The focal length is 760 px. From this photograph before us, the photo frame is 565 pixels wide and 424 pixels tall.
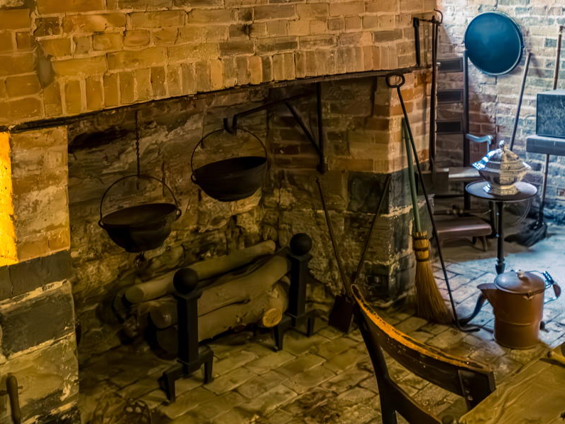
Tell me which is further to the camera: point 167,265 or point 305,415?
point 167,265

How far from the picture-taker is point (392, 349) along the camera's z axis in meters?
2.36

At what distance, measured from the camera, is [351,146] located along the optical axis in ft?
15.1

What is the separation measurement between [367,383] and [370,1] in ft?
6.53

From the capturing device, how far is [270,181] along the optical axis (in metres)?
4.93

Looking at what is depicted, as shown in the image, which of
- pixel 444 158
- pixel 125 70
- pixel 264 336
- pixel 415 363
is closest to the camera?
pixel 415 363

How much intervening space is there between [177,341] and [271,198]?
1.24m

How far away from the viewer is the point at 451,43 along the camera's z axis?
6.68 meters

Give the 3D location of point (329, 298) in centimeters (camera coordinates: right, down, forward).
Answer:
(31, 56, 494)

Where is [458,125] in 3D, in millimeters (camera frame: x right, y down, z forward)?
(1564, -768, 6791)

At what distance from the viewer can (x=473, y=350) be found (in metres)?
4.30

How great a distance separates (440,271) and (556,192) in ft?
5.00

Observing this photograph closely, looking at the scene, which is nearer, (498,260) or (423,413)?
(423,413)

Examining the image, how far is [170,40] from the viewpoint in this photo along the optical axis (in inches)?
122

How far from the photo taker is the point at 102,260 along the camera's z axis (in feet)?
13.7

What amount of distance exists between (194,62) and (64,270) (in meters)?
1.01

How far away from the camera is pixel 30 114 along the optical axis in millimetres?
2718

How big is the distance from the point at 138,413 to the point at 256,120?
1944 millimetres

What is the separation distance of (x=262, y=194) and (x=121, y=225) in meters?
1.71

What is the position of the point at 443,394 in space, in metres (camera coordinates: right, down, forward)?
(0.81, 0.92, 3.84)

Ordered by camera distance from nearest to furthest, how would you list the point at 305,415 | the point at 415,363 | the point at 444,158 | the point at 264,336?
the point at 415,363, the point at 305,415, the point at 264,336, the point at 444,158

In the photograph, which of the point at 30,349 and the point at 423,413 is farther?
the point at 30,349

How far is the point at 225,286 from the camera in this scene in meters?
4.25
